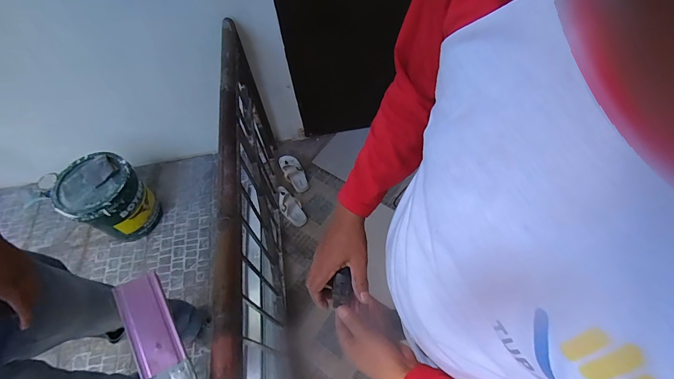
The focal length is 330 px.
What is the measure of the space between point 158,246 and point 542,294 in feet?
5.625

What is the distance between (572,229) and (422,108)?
293 mm

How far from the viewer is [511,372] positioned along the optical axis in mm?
280

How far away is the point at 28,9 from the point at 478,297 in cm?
153.6

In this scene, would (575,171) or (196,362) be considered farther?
(196,362)

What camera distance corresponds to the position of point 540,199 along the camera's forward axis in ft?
0.674

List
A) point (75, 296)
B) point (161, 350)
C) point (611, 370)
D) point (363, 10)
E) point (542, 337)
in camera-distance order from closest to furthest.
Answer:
point (611, 370) → point (542, 337) → point (161, 350) → point (75, 296) → point (363, 10)

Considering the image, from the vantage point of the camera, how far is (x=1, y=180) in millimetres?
1686

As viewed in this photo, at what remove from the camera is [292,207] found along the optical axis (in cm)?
164.4

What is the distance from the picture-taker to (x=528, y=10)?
7.89 inches

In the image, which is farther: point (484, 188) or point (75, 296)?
point (75, 296)

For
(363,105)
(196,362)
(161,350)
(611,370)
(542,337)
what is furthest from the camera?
(363,105)

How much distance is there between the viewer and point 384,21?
70.89 inches

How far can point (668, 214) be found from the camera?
14.6 cm

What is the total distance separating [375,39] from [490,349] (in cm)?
183.6

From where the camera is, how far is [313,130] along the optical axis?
1936 mm

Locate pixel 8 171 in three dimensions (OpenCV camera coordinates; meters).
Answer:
(-1.637, -0.091, 1.649)

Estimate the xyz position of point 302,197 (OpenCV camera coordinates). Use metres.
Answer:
(-0.177, 0.040, 1.723)

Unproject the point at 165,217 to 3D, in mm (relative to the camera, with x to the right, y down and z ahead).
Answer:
(-878, 143, 1700)

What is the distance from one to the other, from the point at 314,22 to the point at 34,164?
5.257ft

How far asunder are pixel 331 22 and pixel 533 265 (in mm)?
1711

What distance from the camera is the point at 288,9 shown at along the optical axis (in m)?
1.462

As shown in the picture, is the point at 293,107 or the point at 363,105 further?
the point at 363,105
